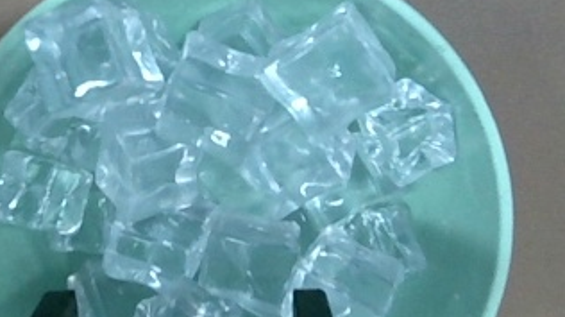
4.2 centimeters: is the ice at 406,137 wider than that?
no
